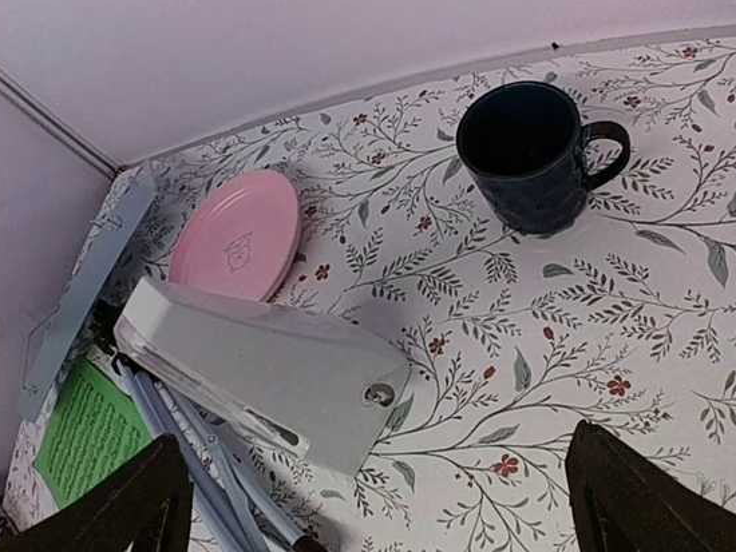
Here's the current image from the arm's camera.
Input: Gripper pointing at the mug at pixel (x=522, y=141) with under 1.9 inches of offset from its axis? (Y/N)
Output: N
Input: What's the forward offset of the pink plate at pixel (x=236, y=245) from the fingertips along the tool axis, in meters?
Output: 0.390 meters
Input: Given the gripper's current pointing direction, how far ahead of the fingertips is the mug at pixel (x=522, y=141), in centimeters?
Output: 27.5 centimeters
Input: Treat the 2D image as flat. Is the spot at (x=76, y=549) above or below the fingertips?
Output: below
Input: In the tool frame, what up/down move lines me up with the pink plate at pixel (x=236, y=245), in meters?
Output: 0.146 meters down
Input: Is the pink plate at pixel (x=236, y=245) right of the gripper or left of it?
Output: left
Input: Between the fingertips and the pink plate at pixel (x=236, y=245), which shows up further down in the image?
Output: the fingertips
